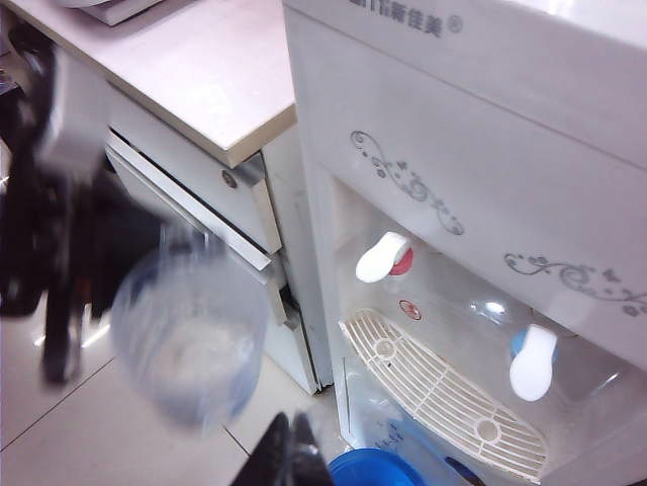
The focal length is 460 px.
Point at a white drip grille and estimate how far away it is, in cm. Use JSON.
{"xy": [439, 397], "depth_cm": 44.8}
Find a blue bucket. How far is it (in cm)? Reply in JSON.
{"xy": [360, 466], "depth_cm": 79.1}
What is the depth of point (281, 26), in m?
0.542
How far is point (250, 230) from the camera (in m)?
0.588
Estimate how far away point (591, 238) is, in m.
0.195
